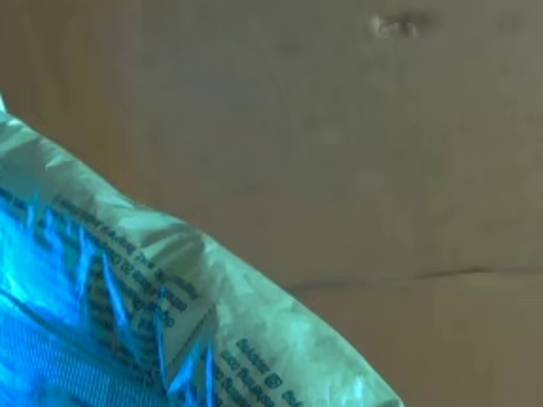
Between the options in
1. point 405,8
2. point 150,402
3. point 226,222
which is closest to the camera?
point 150,402

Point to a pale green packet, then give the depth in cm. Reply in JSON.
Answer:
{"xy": [192, 404], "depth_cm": 8.1}

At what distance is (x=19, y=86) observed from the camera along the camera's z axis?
0.740 feet

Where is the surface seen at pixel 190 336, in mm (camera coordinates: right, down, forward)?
(-11, 18, 84)

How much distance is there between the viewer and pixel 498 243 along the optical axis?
23.8 centimetres

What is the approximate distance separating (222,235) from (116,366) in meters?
0.15

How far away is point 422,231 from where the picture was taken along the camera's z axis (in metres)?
0.24

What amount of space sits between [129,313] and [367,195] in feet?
0.51

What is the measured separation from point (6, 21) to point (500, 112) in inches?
6.97

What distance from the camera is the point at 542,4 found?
206 mm

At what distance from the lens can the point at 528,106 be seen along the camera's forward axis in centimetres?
21.9

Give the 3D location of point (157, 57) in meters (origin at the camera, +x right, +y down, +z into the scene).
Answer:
(-0.040, -0.051, 0.220)

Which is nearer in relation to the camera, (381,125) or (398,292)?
(381,125)

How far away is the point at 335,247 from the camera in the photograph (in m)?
0.24

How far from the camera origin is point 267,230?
24.2 centimetres

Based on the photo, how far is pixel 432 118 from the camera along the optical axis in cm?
22.2

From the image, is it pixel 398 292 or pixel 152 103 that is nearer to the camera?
pixel 152 103

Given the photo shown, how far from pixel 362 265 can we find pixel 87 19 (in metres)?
0.14
